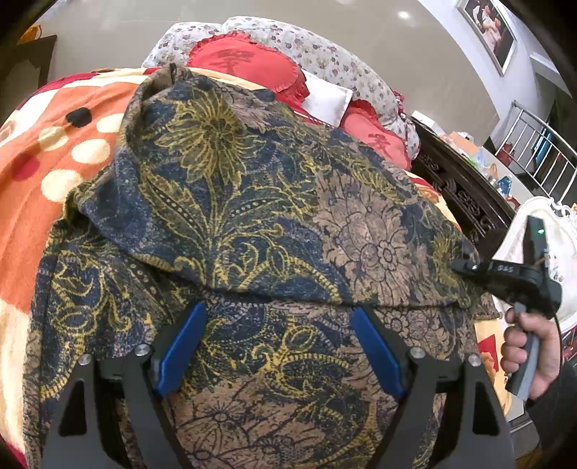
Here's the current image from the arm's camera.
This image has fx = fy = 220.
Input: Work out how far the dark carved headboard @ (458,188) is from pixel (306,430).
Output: roughly 51.5 in
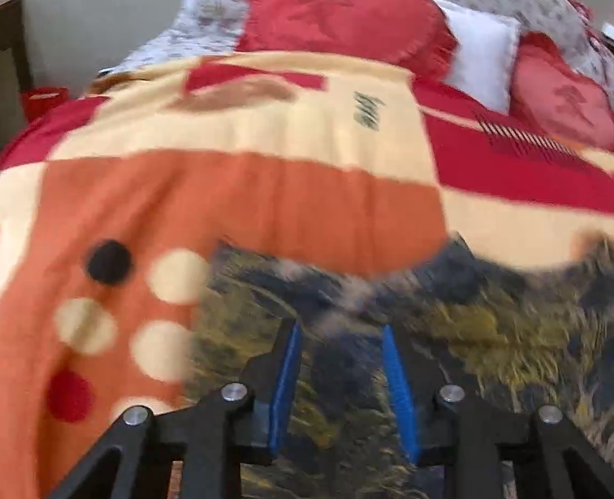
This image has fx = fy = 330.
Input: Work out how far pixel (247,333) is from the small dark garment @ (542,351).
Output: roughly 7.0 in
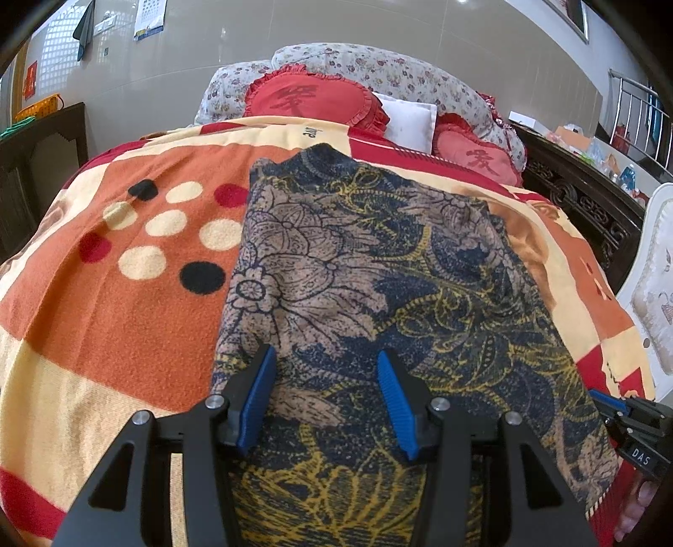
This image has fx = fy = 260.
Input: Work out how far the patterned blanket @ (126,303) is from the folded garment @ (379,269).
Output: roughly 6.2 in
